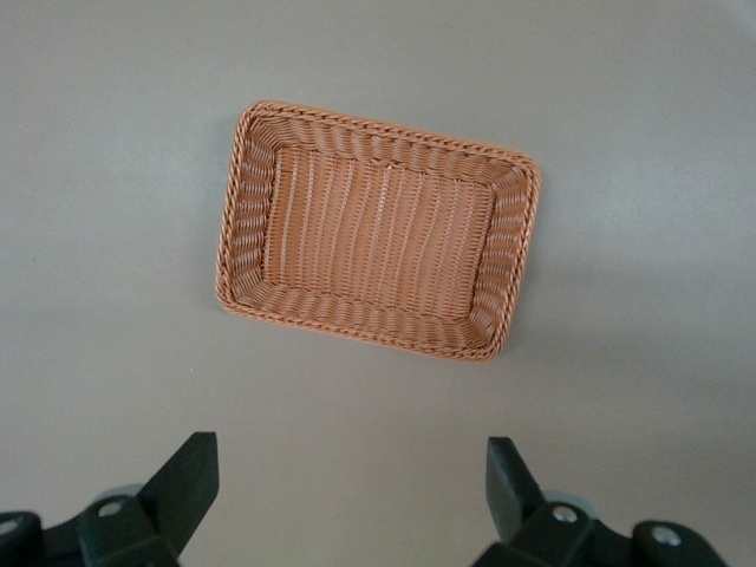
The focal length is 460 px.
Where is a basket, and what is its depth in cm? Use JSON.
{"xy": [373, 230], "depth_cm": 57.3}
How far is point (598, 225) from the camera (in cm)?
57.2
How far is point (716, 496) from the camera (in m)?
0.622
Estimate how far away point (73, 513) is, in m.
0.640
